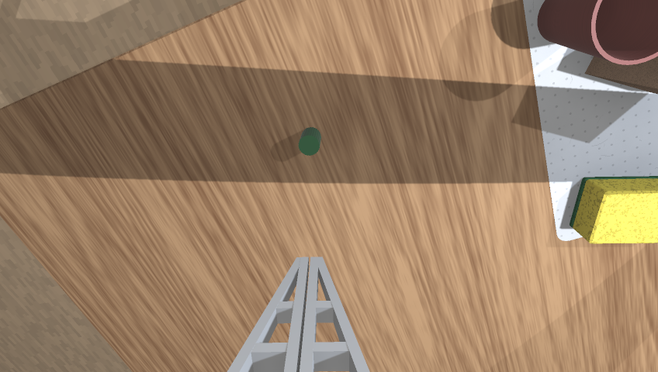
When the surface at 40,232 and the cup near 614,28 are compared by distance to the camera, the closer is the cup near 614,28.
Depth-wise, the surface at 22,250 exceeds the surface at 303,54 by 123.9 cm.
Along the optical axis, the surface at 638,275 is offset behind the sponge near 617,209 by 8.2 cm.
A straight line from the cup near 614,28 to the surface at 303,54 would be 27.4 cm long.
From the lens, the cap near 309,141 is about 36.6 cm away.
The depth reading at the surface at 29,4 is 118.7 cm.
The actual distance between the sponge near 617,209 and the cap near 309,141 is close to 32.9 cm.
